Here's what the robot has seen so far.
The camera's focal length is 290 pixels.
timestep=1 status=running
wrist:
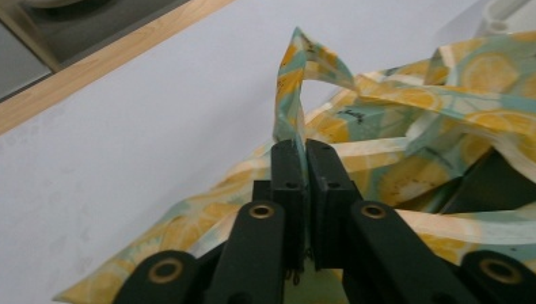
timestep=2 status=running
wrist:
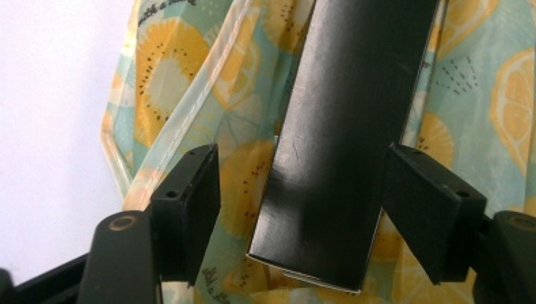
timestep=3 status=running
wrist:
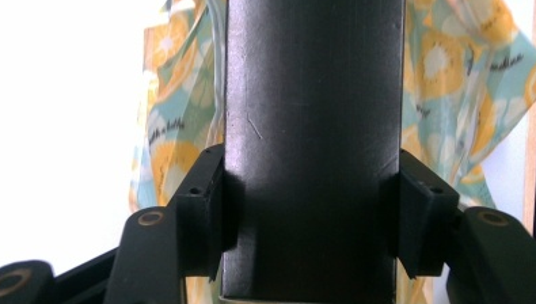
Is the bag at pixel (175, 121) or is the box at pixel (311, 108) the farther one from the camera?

bag

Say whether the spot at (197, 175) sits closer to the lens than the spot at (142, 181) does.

Yes.

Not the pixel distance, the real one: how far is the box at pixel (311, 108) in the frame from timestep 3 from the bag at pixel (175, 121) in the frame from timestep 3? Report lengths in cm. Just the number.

10.7

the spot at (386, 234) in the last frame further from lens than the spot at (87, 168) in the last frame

No.

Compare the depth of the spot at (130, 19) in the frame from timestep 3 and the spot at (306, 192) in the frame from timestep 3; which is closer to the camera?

spot at (306, 192) in the frame from timestep 3

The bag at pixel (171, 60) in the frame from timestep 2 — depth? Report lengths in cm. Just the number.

11.0

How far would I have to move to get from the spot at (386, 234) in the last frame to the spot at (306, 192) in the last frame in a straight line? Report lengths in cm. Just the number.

2.5

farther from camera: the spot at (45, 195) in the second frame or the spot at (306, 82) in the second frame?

spot at (45, 195) in the second frame

